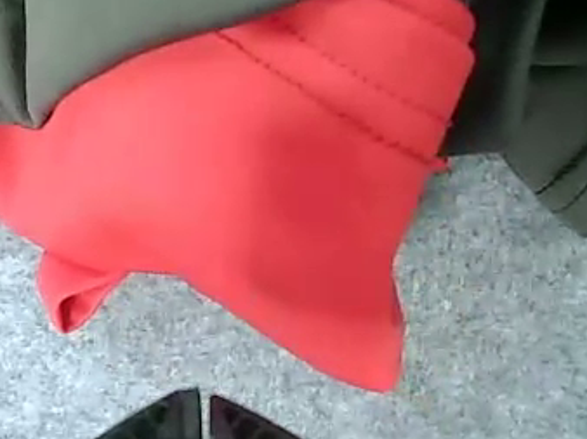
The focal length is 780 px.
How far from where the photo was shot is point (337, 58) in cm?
12.9

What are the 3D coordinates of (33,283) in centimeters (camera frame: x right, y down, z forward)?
(-7.7, 1.9, 22.6)

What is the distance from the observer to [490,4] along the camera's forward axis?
0.137 m

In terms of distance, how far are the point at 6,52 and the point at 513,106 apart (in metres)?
0.109

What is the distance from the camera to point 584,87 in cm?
20.1

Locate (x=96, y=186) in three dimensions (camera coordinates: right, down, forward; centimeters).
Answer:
(-4.0, -0.7, 15.9)

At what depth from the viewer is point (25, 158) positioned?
0.188 metres

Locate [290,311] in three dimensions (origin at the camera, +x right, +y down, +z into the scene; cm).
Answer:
(0.0, 1.8, 15.0)

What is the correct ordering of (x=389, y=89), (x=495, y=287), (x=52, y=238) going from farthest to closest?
1. (x=495, y=287)
2. (x=52, y=238)
3. (x=389, y=89)

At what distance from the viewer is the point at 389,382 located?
0.547 feet

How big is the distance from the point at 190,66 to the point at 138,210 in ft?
0.103

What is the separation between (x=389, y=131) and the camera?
5.00 inches

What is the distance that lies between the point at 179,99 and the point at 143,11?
0.053 feet

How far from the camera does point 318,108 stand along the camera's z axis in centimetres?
13.1

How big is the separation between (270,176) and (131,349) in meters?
0.113

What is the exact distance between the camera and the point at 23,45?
17.5 cm

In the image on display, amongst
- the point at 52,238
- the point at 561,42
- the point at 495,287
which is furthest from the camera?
the point at 495,287

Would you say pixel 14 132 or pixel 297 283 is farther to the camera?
pixel 14 132

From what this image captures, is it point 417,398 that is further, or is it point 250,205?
point 417,398

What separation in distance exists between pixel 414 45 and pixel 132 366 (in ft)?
0.476

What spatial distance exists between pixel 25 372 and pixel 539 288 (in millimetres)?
153

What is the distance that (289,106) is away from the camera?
13.3cm

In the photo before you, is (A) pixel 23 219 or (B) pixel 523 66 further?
(A) pixel 23 219
